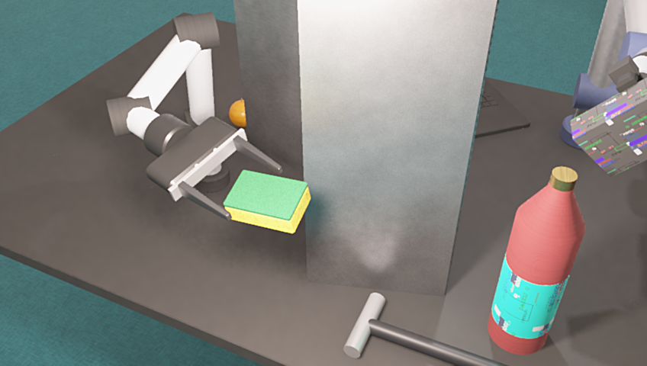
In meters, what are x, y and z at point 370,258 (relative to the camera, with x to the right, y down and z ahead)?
(0.074, 0.119, 0.984)

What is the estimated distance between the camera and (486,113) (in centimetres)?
141.5

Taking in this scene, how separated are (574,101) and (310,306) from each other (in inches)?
28.13

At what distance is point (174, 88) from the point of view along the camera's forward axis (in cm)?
153.3

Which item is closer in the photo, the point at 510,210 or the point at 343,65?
the point at 343,65

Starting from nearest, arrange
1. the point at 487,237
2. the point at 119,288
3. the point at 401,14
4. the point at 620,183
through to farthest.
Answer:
the point at 401,14 → the point at 119,288 → the point at 487,237 → the point at 620,183

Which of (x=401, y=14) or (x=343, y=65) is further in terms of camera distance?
(x=343, y=65)

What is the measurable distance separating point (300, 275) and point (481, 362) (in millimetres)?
328

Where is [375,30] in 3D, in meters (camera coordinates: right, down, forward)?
(0.061, -0.181, 0.739)

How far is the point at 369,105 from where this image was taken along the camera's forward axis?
2.642 feet

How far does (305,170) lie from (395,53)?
0.739 feet

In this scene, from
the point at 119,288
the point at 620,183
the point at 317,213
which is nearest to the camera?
the point at 317,213

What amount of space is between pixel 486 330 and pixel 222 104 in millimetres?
824

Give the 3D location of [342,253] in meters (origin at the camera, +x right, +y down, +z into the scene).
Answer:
(0.031, 0.112, 0.986)

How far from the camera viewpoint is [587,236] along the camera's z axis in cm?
112.1

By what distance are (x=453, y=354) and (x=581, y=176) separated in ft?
1.810

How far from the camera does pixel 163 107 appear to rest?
1.463m

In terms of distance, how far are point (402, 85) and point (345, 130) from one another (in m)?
0.103

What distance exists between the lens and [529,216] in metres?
0.796

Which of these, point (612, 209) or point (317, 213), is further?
point (612, 209)

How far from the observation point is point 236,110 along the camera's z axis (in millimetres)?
1361

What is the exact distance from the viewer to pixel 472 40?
2.388 ft

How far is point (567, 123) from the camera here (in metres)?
1.341
